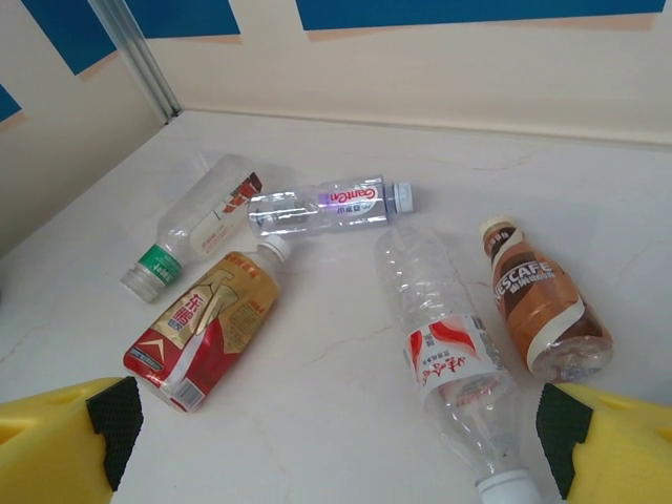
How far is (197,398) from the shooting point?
347mm

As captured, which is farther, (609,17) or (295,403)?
(609,17)

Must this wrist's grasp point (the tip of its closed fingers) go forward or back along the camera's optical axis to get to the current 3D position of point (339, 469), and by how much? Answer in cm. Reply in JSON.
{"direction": "forward", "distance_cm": 20.8}

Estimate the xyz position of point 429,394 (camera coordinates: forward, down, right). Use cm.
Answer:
(27.0, 9.3, 6.3)

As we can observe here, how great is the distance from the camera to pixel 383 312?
386mm

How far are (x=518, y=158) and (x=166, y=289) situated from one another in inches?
17.30

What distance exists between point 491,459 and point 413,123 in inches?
18.59

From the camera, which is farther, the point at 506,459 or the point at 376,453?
the point at 376,453

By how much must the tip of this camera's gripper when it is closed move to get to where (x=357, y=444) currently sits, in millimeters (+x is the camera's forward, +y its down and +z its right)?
(217, 112, 17)

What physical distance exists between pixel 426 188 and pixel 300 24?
0.308 meters

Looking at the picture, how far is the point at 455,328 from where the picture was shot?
0.286m

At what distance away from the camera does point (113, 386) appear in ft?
0.276

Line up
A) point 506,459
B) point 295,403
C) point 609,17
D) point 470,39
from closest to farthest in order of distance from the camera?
point 506,459 → point 295,403 → point 609,17 → point 470,39

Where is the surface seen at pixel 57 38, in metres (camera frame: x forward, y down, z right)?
(0.681, -0.356, -0.461)

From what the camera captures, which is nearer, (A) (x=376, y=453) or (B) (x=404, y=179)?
(A) (x=376, y=453)

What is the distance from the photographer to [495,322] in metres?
0.351

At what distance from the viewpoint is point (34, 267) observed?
1.892ft

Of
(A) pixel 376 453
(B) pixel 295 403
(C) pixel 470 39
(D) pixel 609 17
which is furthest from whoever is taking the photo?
(C) pixel 470 39

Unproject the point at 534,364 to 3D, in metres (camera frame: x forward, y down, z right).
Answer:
(0.279, 0.077, 0.137)

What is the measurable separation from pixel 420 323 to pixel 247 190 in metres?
0.287

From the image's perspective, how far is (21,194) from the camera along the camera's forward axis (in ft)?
2.243

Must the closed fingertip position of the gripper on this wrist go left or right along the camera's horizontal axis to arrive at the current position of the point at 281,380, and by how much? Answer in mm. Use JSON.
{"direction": "left", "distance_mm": 47}

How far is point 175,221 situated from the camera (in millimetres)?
467

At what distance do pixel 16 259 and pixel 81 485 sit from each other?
67.5 centimetres

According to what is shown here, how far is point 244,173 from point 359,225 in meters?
0.156

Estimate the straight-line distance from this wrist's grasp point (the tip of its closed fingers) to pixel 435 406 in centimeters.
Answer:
19.6

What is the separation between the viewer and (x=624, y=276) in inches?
13.78
